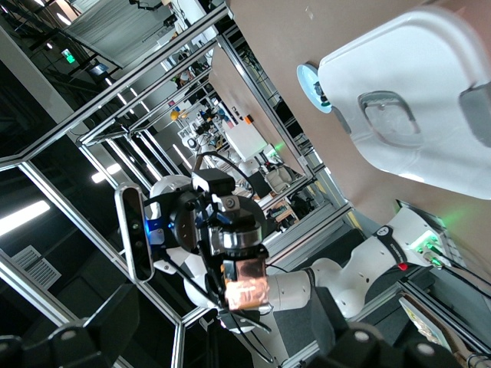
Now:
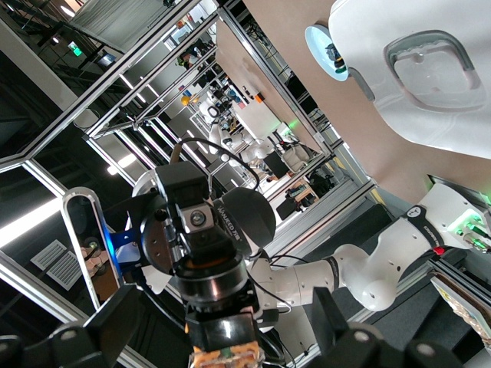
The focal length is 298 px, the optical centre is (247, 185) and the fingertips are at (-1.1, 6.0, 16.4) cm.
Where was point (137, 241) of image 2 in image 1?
[164, 227]
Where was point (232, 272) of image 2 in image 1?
[252, 233]
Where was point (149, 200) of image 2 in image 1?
[177, 196]
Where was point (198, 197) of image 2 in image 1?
[228, 190]
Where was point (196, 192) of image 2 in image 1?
[227, 187]
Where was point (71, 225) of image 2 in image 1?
[123, 210]
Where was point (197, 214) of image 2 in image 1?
[229, 200]
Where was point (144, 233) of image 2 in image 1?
[176, 219]
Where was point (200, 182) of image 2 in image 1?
[230, 181]
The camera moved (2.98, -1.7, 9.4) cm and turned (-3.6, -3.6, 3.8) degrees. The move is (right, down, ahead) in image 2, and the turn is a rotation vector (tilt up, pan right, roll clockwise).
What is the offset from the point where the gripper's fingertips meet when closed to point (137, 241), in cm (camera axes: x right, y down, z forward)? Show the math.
In image 1: (164, 227)
Lens distortion: small
Corrected for the turn = (164, 227) rotated by (3.6, 3.6, -3.8) degrees = (187, 212)
Disparity in x = 187 - 137 = 50 px
Pixels from centre = 187 - 247 = -60 px
Depth = (focal length × move right - pixels from centre × move ahead) / disparity = (298 × 2.98 - (-60) × 9.4) / 50 = (888.04 - (-564)) / 50 = 1452.04 / 50 = 29.0 cm
Right of the camera = (x - centre x) × depth / focal length = (137 - 247) × 29.0 / 298 = -10.7 cm
Down from the camera = (y - centre y) × depth / focal length = (241 - 185) × 29.0 / 298 = 5.4 cm
Offset = (right, down, depth) - fingertips = (-10.7, 5.4, 29.0) - (-1.1, 6.0, 16.4) = (-9.6, -0.6, 12.6) cm
Between the fingers? no
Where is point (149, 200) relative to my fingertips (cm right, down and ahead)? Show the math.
In image 1: (177, 196)
Lens distortion: small
Corrected for the turn = (177, 196) rotated by (3.6, 3.6, -3.8) degrees = (197, 181)
Disparity in x = 197 - 149 = 48 px
Pixels from centre = 197 - 247 = -50 px
Depth = (focal length × move right - pixels from centre × move ahead) / disparity = (298 × 2.98 - (-50) × 9.4) / 48 = (888.04 - (-470)) / 48 = 1358.04 / 48 = 28.3 cm
Right of the camera = (x - centre x) × depth / focal length = (149 - 247) × 28.3 / 298 = -9.3 cm
Down from the camera = (y - centre y) × depth / focal length = (200 - 185) × 28.3 / 298 = 1.4 cm
Offset = (right, down, depth) - fingertips = (-9.3, 1.4, 28.3) - (-1.1, 6.0, 16.4) = (-8.2, -4.6, 11.9) cm
Between the fingers? no
